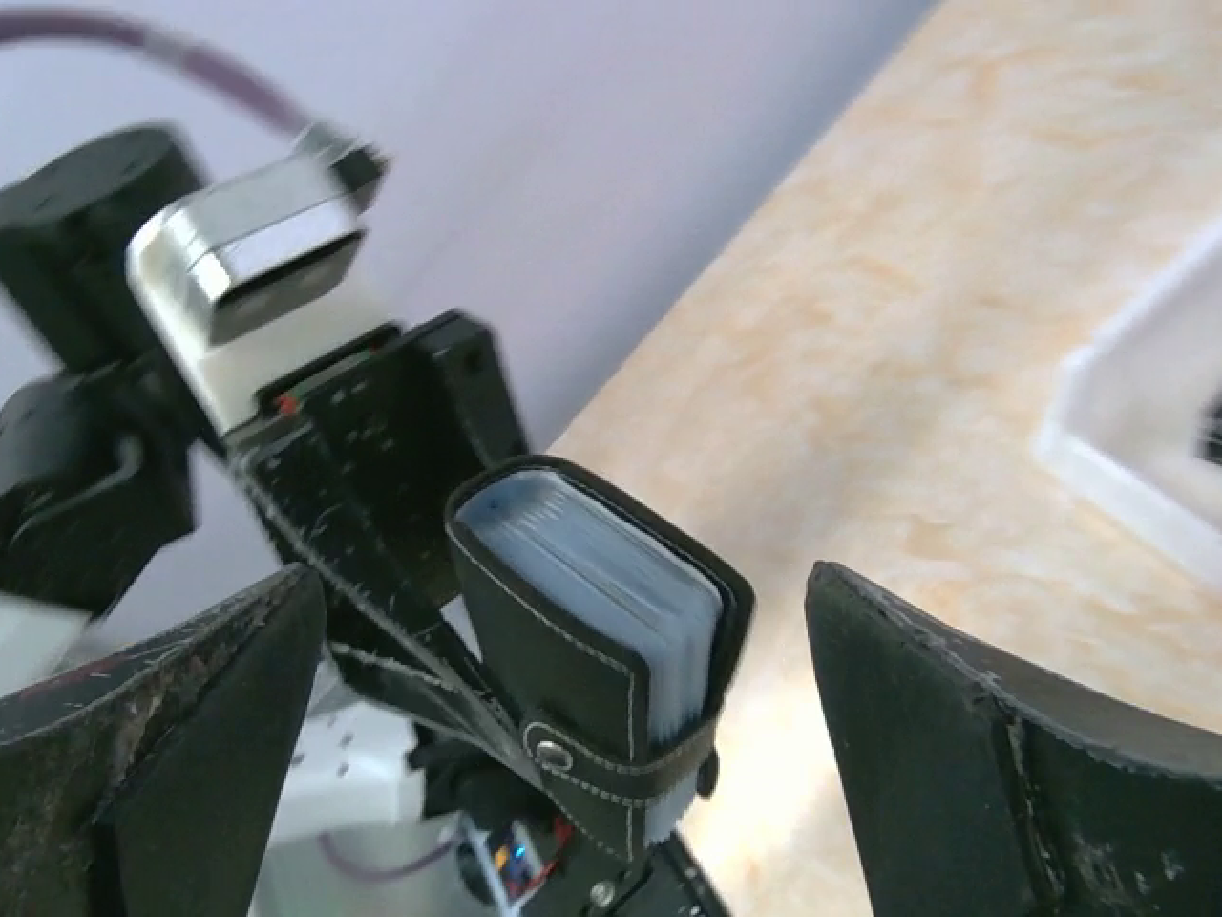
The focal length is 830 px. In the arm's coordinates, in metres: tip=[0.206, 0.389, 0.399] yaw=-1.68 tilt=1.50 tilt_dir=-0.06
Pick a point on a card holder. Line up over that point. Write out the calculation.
Card holder: pixel (611, 610)
Spot straight below the gripper: (658, 637)
Error right in the image ≈ -0.008 m
Error up in the image ≈ 0.005 m
Image right, in the arm's axes = (cos(yaw), sin(yaw)) = (cos(-1.68), sin(-1.68)) = (-0.109, -0.994)
Image up, in the arm's axes = (-sin(yaw), cos(yaw)) = (0.994, -0.109)
Move = error right × image right + error up × image up = -0.008 × (-0.109, -0.994) + 0.005 × (0.994, -0.109) = (0.006, 0.007) m
New position = tip + move = (0.206, 0.389) + (0.006, 0.007) = (0.212, 0.396) m
Distance to move = √(0.006² + 0.007²) = 0.009 m
Lined up already (within 0.02 m)? 0.009 < 0.02, so yes
